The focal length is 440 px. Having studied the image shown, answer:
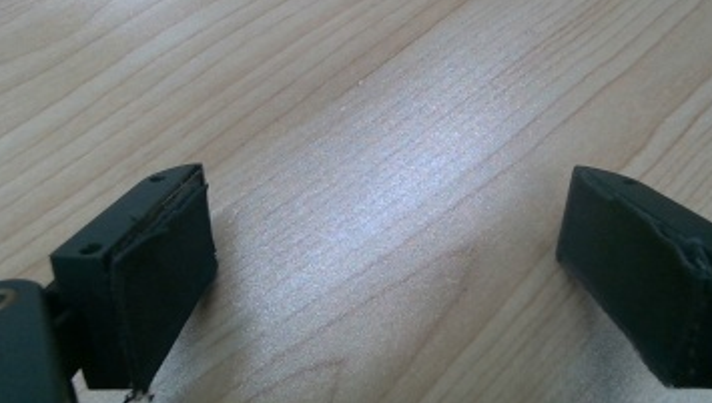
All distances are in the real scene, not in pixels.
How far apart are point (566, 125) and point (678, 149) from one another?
1.22 inches

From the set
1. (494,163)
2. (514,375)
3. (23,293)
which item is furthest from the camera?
(494,163)

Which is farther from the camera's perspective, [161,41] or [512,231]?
[161,41]

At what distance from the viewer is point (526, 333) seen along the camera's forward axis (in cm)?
9.8

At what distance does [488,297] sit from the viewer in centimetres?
10.1

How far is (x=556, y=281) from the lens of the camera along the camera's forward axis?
0.338 ft

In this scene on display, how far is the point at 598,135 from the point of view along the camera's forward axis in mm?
119

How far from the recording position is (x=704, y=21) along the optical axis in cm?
13.7

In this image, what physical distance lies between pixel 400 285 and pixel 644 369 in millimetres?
57

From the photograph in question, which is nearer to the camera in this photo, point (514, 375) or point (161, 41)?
point (514, 375)

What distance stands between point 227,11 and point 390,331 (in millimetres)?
107

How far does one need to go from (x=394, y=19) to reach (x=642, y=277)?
0.101m

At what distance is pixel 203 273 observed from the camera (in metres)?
0.092

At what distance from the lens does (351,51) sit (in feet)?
0.425

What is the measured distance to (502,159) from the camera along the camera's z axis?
11.6cm

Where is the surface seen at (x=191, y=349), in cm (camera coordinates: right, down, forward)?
(-3.6, 3.3, 9.6)

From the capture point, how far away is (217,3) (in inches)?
5.36

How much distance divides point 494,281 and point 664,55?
0.306 feet

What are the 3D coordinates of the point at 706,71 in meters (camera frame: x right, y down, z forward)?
(0.106, -0.039, 0.129)

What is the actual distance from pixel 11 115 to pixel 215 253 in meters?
0.072

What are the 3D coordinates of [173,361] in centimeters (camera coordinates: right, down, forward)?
(-4.0, 3.5, 9.5)

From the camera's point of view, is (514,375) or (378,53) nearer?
(514,375)

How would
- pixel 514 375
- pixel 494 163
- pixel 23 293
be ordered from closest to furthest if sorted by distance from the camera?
pixel 23 293
pixel 514 375
pixel 494 163
